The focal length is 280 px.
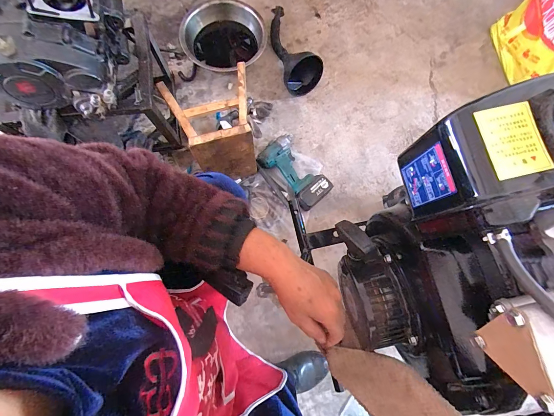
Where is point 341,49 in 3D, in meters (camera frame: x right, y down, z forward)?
(0.247, -0.607, 1.067)

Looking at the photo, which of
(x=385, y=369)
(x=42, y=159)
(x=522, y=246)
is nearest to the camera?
(x=42, y=159)

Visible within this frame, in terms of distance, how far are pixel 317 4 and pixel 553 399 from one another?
52.34 inches

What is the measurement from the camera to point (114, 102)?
0.627 metres

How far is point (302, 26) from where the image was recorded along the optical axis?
1125mm

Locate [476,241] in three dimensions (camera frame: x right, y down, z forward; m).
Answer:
(0.226, 0.037, 0.316)

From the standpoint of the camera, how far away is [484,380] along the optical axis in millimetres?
298

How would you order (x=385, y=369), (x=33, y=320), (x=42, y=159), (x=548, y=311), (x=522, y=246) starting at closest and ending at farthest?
(x=33, y=320), (x=548, y=311), (x=42, y=159), (x=522, y=246), (x=385, y=369)

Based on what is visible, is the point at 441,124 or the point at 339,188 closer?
the point at 441,124

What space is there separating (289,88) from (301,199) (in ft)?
1.425

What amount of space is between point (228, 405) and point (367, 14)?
4.420ft

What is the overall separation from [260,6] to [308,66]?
490 mm

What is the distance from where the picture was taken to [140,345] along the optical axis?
0.733 feet

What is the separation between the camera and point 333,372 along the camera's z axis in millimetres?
404

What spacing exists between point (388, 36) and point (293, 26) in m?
0.378

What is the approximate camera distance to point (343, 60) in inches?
41.82

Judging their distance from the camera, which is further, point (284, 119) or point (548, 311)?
point (284, 119)

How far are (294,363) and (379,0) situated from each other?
1371mm

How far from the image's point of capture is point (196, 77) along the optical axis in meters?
1.022

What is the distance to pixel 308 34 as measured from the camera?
1084 millimetres

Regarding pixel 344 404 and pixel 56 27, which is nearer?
pixel 56 27

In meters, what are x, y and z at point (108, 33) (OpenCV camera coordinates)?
(-0.354, -0.368, 0.589)

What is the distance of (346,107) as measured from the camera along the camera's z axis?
1005mm
